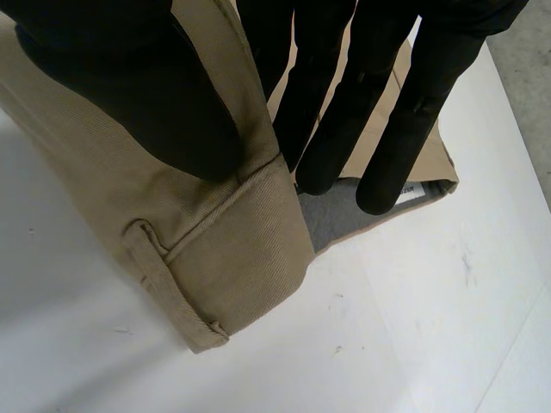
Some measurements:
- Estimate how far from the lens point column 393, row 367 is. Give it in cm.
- 24.9cm
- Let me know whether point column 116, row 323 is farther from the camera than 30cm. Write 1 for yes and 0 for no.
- 0
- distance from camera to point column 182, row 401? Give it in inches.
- 6.2in
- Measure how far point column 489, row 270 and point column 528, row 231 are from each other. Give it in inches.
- 7.1in
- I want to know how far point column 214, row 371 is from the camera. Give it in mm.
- 170mm
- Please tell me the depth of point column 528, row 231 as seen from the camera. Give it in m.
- 0.500m
